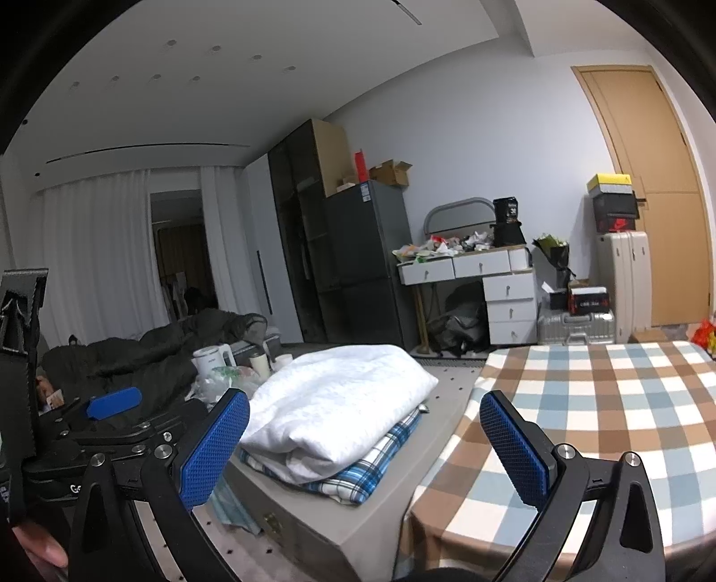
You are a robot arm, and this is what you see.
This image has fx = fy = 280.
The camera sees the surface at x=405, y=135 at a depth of 195.7 cm.
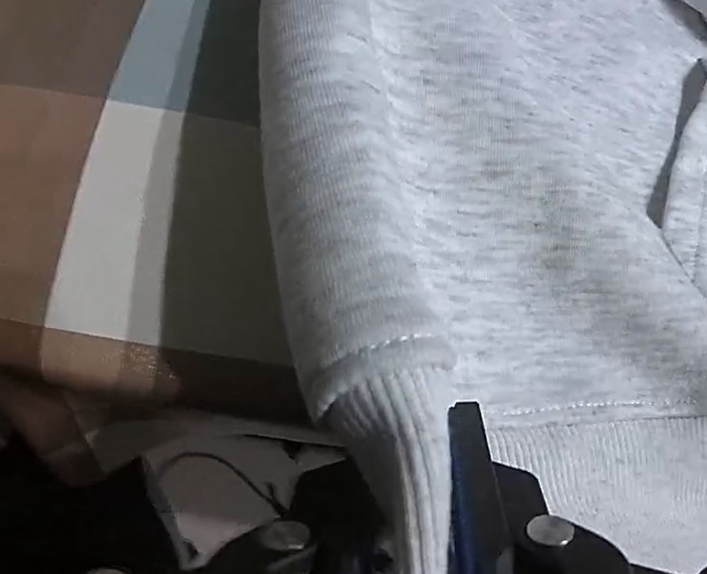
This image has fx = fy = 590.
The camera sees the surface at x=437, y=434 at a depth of 9.0 cm.
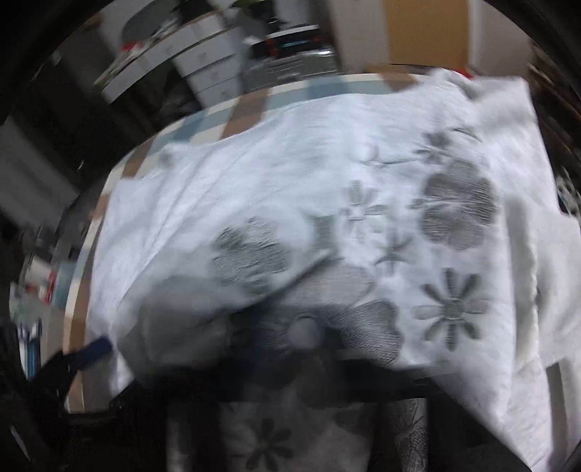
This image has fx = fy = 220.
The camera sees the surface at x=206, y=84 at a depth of 91.7 cm.
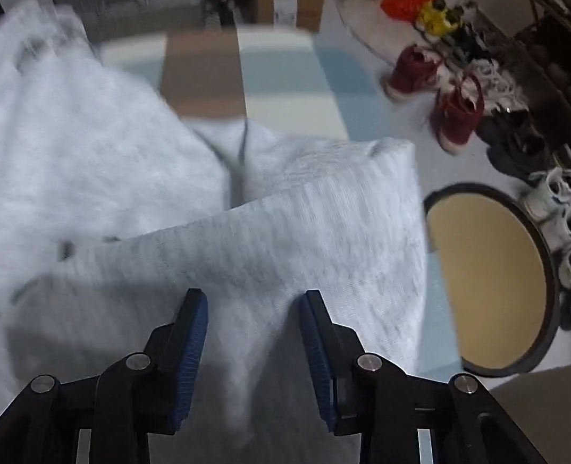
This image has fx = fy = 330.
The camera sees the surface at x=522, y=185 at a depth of 72.6 cm.
